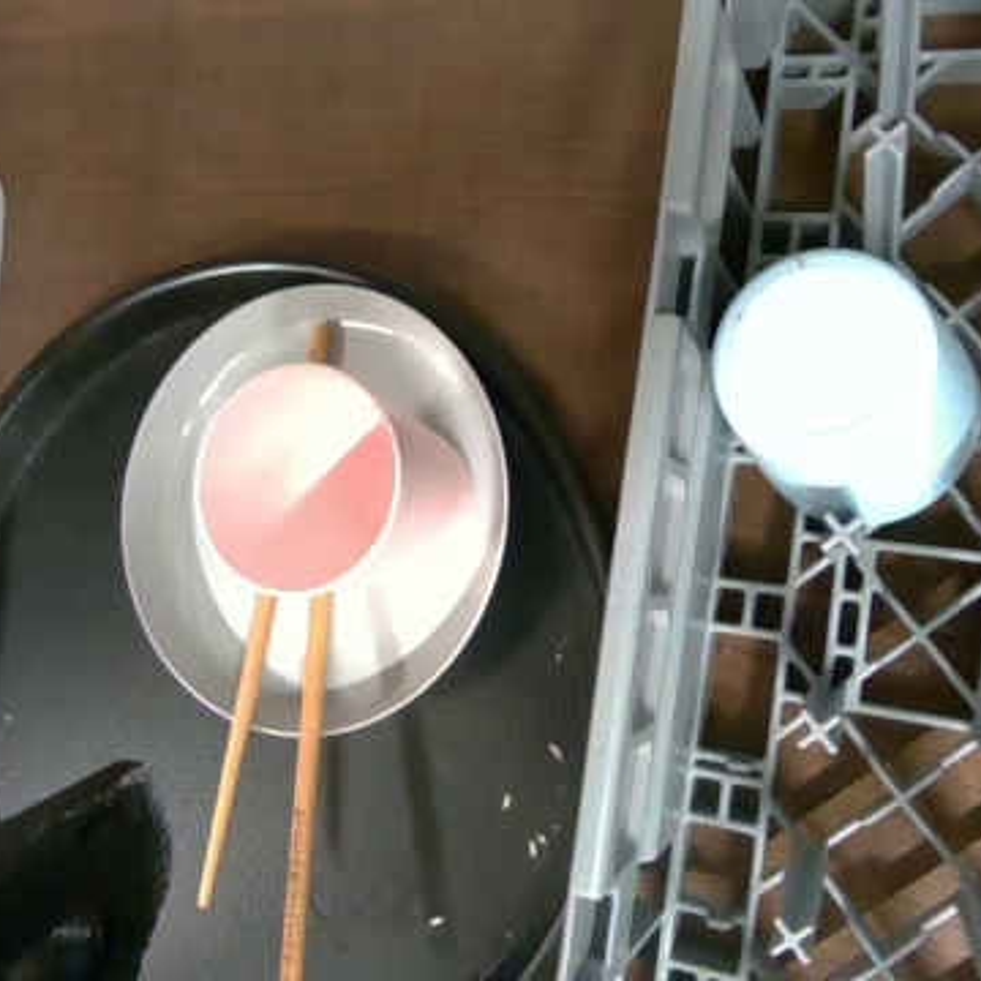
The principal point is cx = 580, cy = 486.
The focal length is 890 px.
Please provide the x, y, z coordinates, in centimeters, of the light blue cup in a frame centered at the closed fingertips of the gripper and aligned with the camera (x forward, y left, z up).
Answer:
(12.7, -6.5, 6.6)
